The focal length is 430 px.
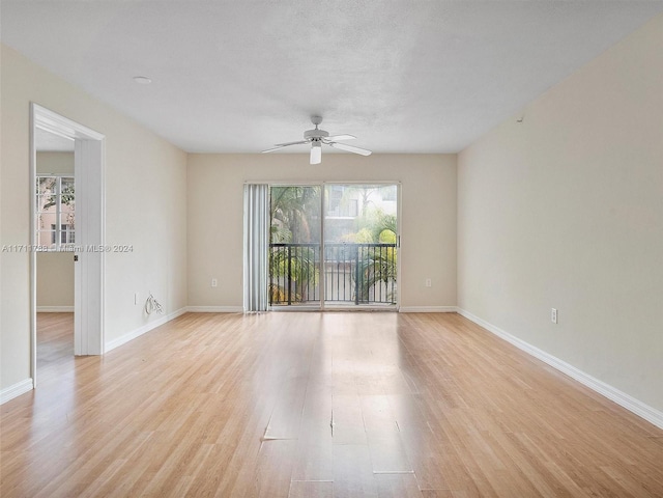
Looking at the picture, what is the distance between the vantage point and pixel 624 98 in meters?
2.91

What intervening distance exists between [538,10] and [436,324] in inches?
158

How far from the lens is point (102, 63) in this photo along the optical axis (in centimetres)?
334

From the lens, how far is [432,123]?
5.02 meters

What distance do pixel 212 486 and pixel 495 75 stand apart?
11.4 ft

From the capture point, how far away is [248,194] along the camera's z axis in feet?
22.2

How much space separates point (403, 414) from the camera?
2.72 meters

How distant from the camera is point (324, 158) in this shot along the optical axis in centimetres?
675

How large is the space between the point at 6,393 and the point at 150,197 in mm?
2930

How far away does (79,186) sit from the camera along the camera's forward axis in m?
4.21

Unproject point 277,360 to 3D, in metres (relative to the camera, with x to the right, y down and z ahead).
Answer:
(-0.50, 1.02, 3.98)

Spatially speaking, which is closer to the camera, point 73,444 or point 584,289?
point 73,444

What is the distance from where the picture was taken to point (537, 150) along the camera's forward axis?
163 inches

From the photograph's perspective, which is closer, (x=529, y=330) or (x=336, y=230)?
(x=529, y=330)

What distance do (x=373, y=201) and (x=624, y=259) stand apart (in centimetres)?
424

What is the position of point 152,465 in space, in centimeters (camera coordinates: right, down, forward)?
(-86, 104, 210)

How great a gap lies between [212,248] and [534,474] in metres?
5.62

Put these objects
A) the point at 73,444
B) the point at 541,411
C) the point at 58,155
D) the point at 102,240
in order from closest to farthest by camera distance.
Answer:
the point at 73,444 → the point at 541,411 → the point at 102,240 → the point at 58,155

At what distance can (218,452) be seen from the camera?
7.29 ft

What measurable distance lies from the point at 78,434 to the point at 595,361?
3479 mm

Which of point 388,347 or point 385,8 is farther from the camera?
point 388,347

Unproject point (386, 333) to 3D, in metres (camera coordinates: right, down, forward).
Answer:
(0.66, 1.01, 5.18)

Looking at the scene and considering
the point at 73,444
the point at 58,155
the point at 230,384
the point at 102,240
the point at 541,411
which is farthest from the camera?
the point at 58,155
